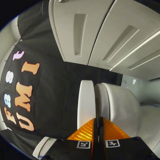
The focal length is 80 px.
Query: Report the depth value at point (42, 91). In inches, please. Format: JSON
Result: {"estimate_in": 35.2}
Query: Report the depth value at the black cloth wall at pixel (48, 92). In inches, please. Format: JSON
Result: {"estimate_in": 35.1}
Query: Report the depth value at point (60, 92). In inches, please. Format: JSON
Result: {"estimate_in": 35.2}
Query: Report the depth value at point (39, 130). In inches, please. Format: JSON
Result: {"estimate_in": 33.9}
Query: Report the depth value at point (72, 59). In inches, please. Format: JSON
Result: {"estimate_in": 13.8}
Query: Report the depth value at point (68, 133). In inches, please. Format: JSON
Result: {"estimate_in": 33.9}
